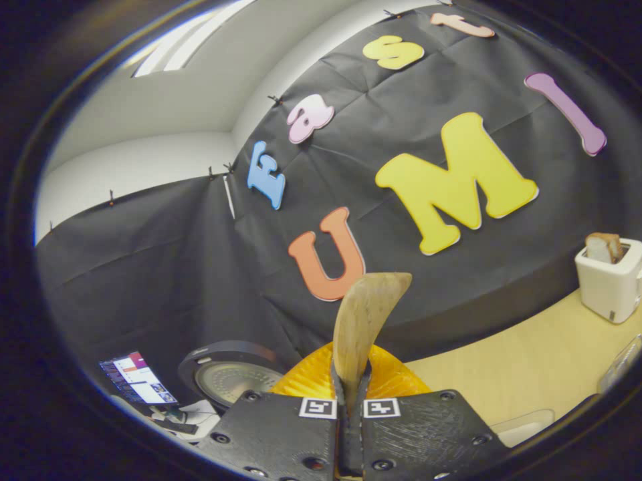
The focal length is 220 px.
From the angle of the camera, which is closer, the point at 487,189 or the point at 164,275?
the point at 487,189

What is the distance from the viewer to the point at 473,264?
0.47m

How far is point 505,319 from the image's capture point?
41.8 centimetres

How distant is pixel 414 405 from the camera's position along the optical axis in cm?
5.3

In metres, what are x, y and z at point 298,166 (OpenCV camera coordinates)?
(-0.093, -0.332, 0.825)

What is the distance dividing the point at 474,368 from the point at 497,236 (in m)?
0.40

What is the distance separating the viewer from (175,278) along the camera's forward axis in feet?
2.96

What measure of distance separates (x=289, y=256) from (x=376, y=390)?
854 millimetres

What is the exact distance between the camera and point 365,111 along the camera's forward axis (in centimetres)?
57.4

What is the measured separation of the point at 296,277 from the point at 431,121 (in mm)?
801

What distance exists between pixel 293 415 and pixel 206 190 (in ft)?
4.38

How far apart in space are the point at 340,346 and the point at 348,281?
2.126ft

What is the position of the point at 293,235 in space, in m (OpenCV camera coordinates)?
(-0.108, -0.025, 0.875)

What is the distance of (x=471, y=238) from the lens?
464 millimetres

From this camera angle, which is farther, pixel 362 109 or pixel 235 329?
pixel 235 329

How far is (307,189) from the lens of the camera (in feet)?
2.65

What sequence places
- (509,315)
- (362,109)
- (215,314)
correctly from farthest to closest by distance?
(215,314) > (362,109) > (509,315)

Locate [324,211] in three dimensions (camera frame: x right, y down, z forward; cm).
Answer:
(1.0, -11.6, 75.9)

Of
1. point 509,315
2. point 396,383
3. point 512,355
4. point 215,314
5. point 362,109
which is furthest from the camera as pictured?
point 215,314

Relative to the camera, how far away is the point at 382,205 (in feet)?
2.03

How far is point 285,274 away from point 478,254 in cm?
75.1

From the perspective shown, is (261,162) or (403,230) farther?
(261,162)

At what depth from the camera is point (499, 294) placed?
1.397 feet
